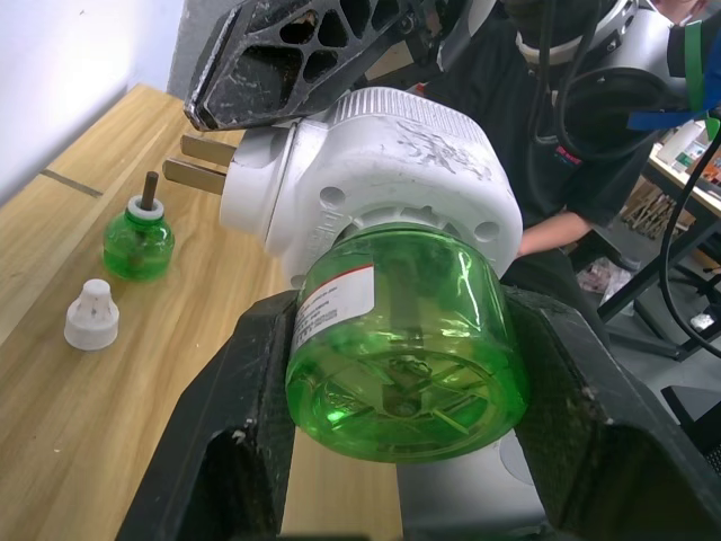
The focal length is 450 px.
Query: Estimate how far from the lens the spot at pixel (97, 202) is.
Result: 13.0 in
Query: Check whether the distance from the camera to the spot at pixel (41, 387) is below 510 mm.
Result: yes
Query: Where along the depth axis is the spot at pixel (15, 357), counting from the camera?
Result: 9.1 in
